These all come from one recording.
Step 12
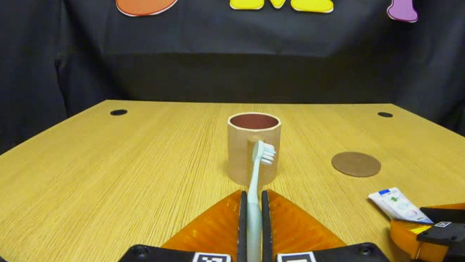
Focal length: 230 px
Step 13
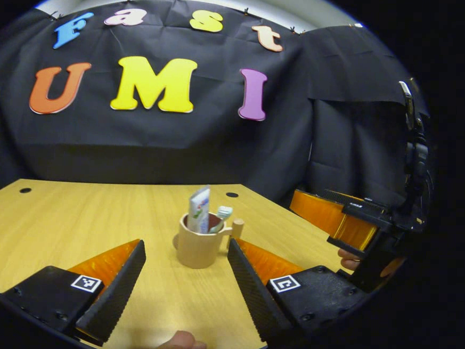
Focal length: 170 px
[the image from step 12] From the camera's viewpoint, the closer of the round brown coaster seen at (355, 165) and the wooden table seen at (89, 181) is the wooden table.
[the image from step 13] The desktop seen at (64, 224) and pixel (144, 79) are 53.0 cm apart.
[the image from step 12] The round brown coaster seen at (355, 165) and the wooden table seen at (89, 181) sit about 42.8 cm from each other.
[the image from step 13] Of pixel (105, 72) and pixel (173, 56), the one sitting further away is pixel (173, 56).
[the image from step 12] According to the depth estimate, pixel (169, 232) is 22.0 cm from the camera.
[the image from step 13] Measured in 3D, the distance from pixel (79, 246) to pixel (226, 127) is 61.2 cm.
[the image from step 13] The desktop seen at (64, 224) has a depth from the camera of 23.5 cm.
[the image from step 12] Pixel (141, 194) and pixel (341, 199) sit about 26.5 cm from each other.
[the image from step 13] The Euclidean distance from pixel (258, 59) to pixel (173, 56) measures 35.2 cm.
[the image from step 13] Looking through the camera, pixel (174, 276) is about 22.3 cm away.
